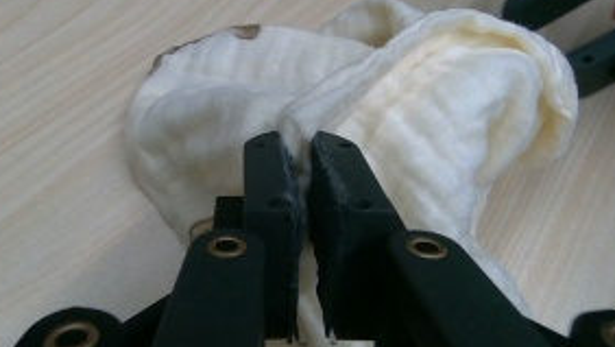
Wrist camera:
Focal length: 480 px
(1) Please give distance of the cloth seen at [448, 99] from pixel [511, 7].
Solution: ~4.1 in
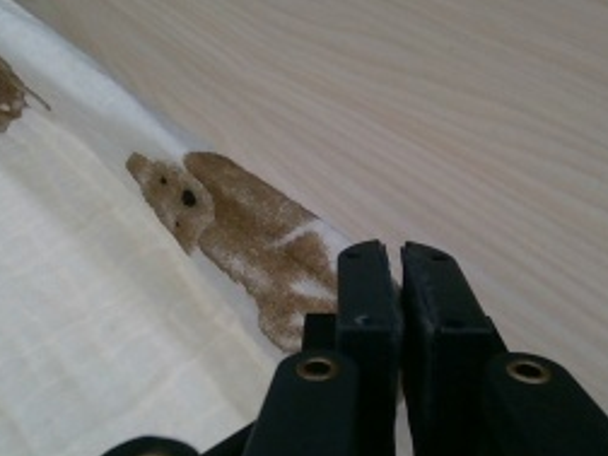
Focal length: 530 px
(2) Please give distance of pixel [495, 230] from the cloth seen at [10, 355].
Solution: ~6.7 in
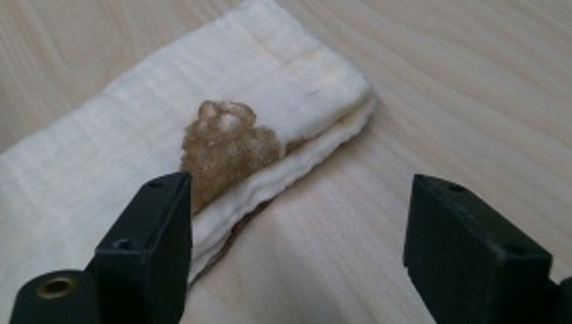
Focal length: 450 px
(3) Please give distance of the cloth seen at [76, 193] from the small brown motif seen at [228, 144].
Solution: ~2.2 in
